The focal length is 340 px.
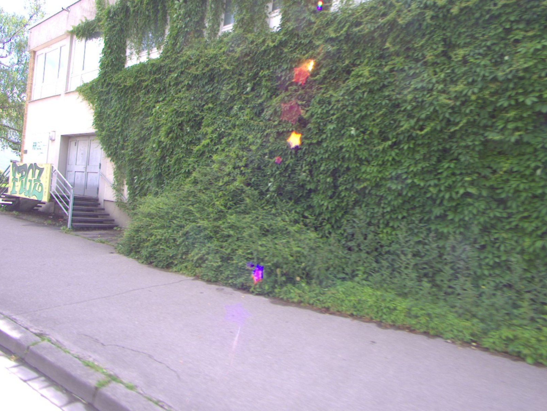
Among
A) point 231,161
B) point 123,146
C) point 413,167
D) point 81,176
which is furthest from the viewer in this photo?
point 81,176

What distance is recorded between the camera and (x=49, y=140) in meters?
14.2

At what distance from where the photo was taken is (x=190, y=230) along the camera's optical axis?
6260 millimetres

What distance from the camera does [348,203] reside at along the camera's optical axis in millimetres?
6155

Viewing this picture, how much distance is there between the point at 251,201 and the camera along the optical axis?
6624 mm

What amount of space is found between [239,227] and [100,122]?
819cm

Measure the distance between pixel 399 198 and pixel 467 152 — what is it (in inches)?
44.3

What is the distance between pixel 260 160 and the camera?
6849 millimetres

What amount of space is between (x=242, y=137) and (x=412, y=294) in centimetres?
444

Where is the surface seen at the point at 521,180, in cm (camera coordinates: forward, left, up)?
(460, -329, 32)

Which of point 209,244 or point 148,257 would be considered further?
point 148,257

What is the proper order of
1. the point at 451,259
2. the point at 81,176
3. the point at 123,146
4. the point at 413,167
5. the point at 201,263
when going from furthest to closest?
the point at 81,176 → the point at 123,146 → the point at 201,263 → the point at 413,167 → the point at 451,259

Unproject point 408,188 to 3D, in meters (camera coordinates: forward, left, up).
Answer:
(5.44, -2.14, 0.25)

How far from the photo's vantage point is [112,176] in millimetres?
11190

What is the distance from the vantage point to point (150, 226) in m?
6.78

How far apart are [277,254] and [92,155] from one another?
10416 mm

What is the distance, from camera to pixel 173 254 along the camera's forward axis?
20.6 ft

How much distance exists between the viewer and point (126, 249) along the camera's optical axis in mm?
7011

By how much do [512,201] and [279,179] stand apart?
146 inches

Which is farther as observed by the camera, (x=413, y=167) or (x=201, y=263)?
(x=201, y=263)

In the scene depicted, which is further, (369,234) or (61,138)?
(61,138)

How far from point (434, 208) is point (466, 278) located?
110 centimetres

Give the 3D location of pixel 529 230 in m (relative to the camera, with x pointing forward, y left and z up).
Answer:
(4.52, -3.34, -0.32)
